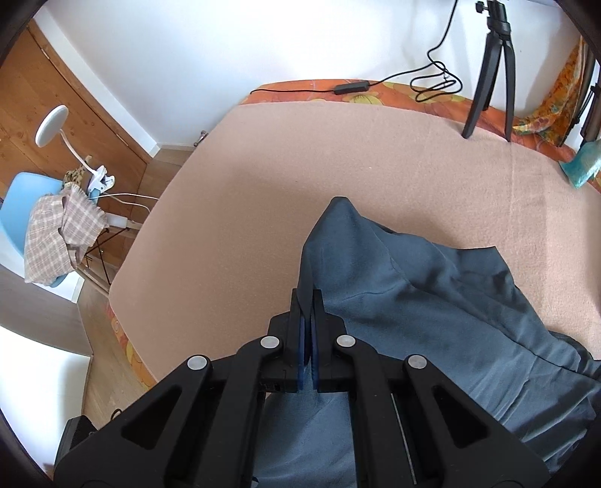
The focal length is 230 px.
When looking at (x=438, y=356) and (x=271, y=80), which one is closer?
(x=438, y=356)

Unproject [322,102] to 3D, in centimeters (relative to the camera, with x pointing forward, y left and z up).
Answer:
(35.7, -3.4, 23.7)

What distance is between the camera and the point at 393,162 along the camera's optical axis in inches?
10.06

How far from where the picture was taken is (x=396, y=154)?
0.259m

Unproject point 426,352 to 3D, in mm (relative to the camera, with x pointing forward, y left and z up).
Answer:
(146, -96, -89)

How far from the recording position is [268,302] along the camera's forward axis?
22.2 centimetres

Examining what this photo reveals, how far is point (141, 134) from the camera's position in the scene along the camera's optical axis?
1168 millimetres

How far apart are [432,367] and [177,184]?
447 millimetres

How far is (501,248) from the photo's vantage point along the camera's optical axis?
172 mm

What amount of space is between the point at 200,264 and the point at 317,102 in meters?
0.325

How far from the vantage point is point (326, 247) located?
0.159 meters

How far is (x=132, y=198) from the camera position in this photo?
1.175 metres

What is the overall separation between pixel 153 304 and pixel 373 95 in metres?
0.474

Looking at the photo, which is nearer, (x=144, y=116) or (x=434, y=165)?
(x=434, y=165)

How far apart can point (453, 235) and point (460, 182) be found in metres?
0.073

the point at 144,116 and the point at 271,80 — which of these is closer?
the point at 271,80

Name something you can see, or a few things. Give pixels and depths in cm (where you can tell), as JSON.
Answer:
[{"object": "pants", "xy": [432, 300], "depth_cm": 16.1}, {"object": "tripod", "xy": [492, 68]}, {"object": "peach-coloured blanket", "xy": [319, 158], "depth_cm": 29.2}]

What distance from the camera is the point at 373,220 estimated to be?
22.9 cm
